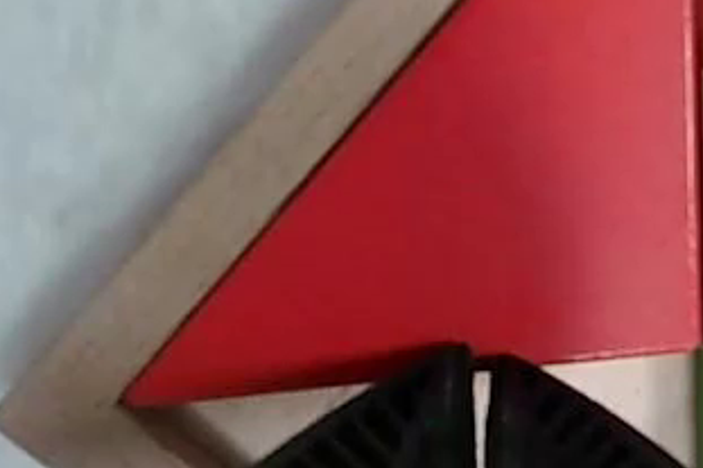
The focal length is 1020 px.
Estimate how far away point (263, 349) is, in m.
0.119
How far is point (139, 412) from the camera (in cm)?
12.0
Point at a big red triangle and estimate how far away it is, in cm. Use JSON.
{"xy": [505, 206], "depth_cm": 12.1}
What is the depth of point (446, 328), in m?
0.122
